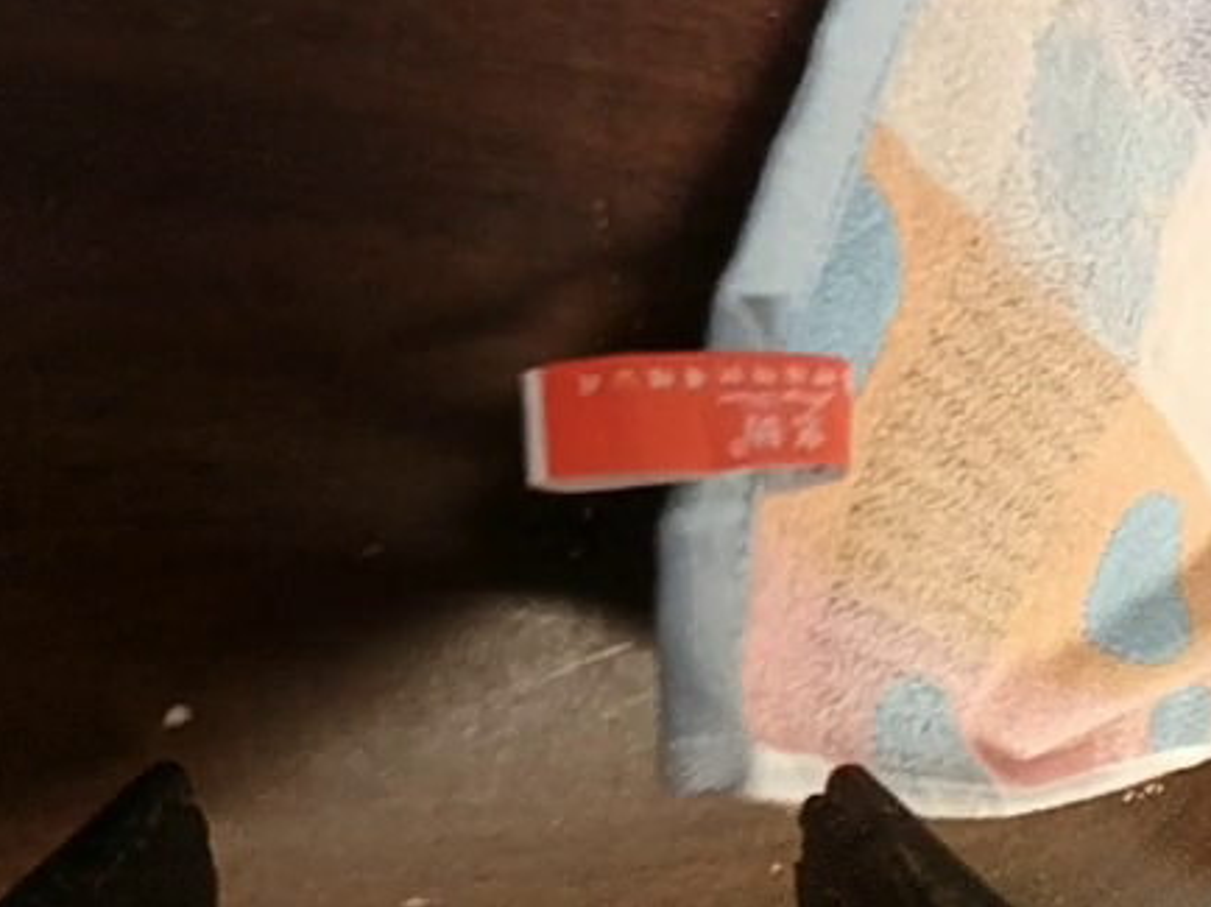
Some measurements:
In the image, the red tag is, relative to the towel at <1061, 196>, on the left.
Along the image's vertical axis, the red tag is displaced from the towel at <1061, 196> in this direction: down.
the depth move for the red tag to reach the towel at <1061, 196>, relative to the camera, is farther
